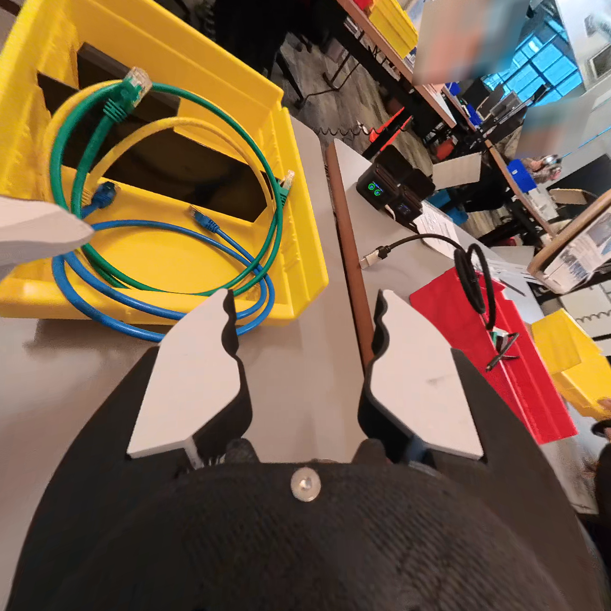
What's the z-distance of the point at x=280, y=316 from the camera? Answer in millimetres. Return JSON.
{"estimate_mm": 245}
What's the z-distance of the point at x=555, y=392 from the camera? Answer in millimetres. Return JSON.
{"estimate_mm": 438}
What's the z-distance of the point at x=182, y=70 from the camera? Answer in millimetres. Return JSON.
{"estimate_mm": 284}
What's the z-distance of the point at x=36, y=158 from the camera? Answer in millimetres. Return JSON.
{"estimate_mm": 175}
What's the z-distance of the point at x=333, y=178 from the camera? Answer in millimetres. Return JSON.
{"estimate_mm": 536}
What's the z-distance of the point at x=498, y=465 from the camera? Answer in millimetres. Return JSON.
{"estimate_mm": 57}
